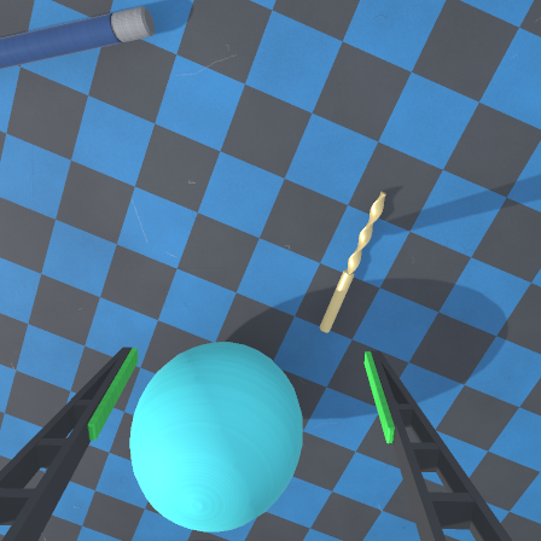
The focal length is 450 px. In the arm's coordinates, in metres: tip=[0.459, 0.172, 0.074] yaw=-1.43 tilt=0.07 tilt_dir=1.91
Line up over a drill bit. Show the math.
Drill bit: pixel (352, 266)
Going straight down, the gripper lands at: (268, 285)
Offset right in the picture ≈ 0.037 m
Offset up in the picture ≈ 0.014 m
Picture right, in the arm's axes = (cos(yaw), sin(yaw)) = (cos(-1.43), sin(-1.43)) = (0.140, -0.990)
Picture up, in the arm's axes = (-sin(yaw), cos(yaw)) = (0.990, 0.140)
Move = offset right · picture right + offset up · picture up = 0.037 · (0.140, -0.990) + 0.014 · (0.990, 0.140) = (0.019, -0.035) m
Target = tip + move = (0.459, 0.172) + (0.019, -0.035) = (0.478, 0.137) m
Distance to move = √(0.019² + (-0.035)²) = 0.040 m
Lined up already (within 0.02 m)? 0.040 ≥ 0.02, so no
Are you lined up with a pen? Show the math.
Pen: pixel (52, 42)
Going straight down, the gripper lands at: (268, 285)
Offset right in the picture ≈ -0.082 m
Offset up in the picture ≈ 0.104 m
Picture right, in the arm's axes = (cos(yaw), sin(yaw)) = (cos(-1.43), sin(-1.43)) = (0.140, -0.990)
Picture up, in the arm's axes = (-sin(yaw), cos(yaw)) = (0.990, 0.140)
Move = offset right · picture right + offset up · picture up = -0.082 · (0.140, -0.990) + 0.104 · (0.990, 0.140) = (0.091, 0.096) m
Target = tip + move = (0.459, 0.172) + (0.091, 0.096) = (0.550, 0.268) m
Distance to move = √(0.091² + 0.096²) = 0.132 m
Lined up (within 0.02 m)? 0.132 ≥ 0.02, so no
